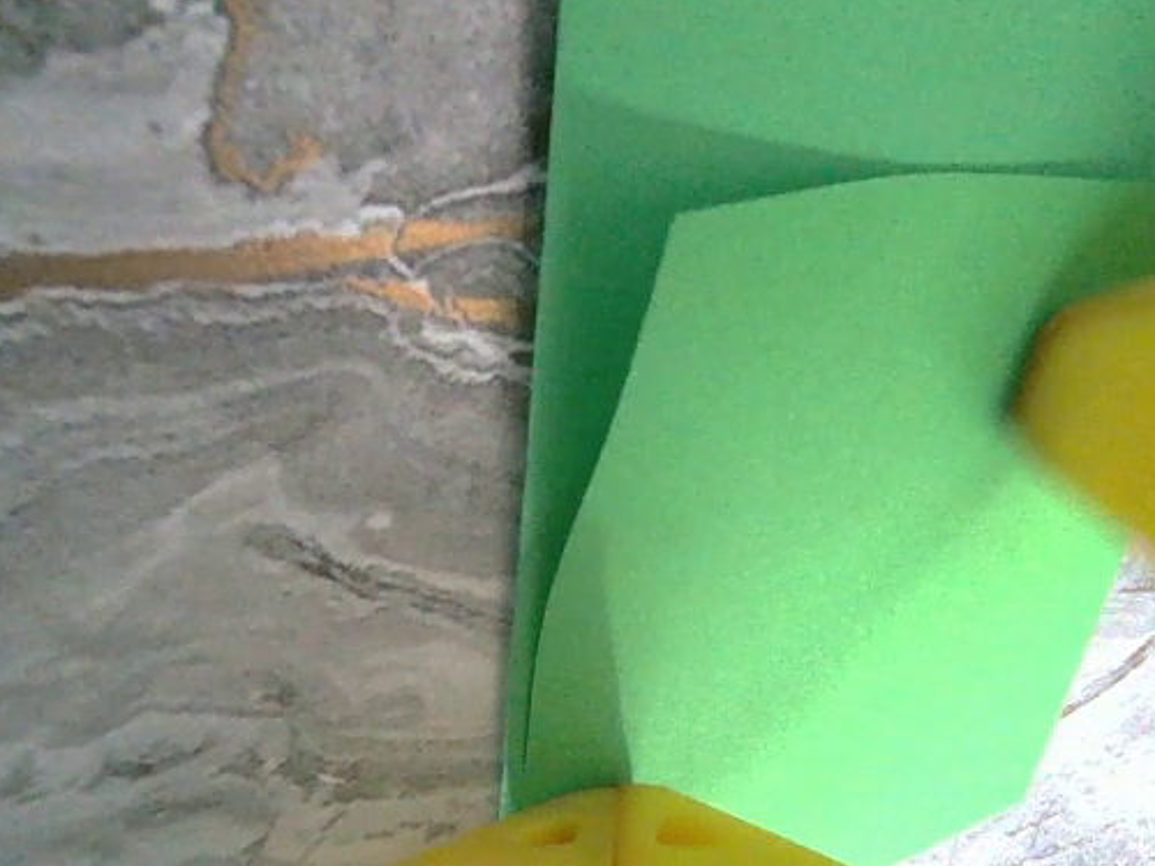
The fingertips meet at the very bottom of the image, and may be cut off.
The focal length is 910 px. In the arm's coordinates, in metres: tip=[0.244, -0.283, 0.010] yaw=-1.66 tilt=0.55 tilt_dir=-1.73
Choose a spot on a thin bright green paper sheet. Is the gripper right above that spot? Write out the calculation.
Thin bright green paper sheet: at (728, 70)
Where the gripper would land: (604, 836)
Offset right in the image ≈ 0.009 m
Offset up in the image ≈ 0.071 m
Image right, in the arm's axes = (cos(yaw), sin(yaw)) = (cos(-1.66), sin(-1.66)) = (-0.089, -0.996)
Image up, in the arm's axes = (-sin(yaw), cos(yaw)) = (0.996, -0.089)
Move = offset right × image right + offset up × image up = 0.009 × (-0.089, -0.996) + 0.071 × (0.996, -0.089) = (0.070, -0.015) m
New position = tip + move = (0.244, -0.283) + (0.070, -0.015) = (0.314, -0.298) m
Distance to move = √(0.070² + (-0.015)²) = 0.072 m
Lined up (within 0.02 m)? 0.072 ≥ 0.02, so no
